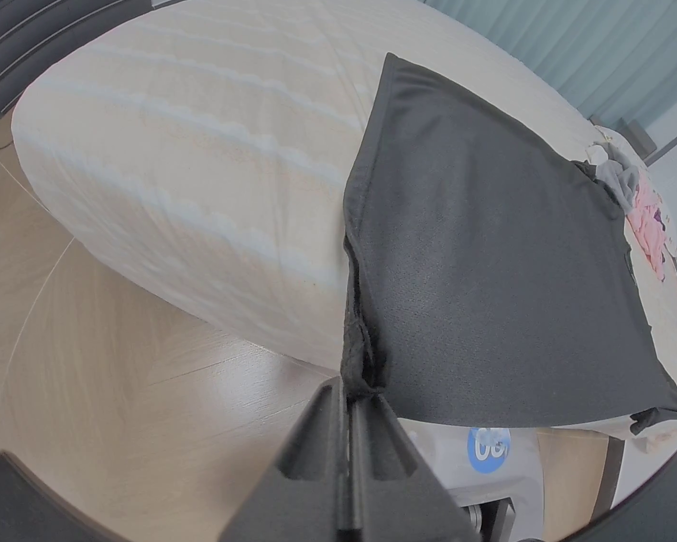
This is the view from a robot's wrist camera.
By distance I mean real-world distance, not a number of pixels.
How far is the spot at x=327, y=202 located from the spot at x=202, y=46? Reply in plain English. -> The spot at x=202, y=46 lies at a distance from the spot at x=327, y=202 of about 27.6 cm.
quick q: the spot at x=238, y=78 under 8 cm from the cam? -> No.
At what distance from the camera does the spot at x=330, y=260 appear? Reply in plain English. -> From the viewpoint of this photo, the spot at x=330, y=260 is 16.8 cm away.
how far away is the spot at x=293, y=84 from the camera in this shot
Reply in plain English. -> The spot at x=293, y=84 sits 21.5 cm from the camera.
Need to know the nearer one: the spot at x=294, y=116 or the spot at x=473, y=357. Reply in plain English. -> Of the spot at x=294, y=116 and the spot at x=473, y=357, the shallower in depth is the spot at x=473, y=357.
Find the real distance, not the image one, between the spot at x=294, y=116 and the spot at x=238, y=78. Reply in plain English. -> The distance from the spot at x=294, y=116 to the spot at x=238, y=78 is 8.2 cm.
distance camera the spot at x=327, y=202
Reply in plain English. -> In camera coordinates, the spot at x=327, y=202 has a depth of 17.6 cm.
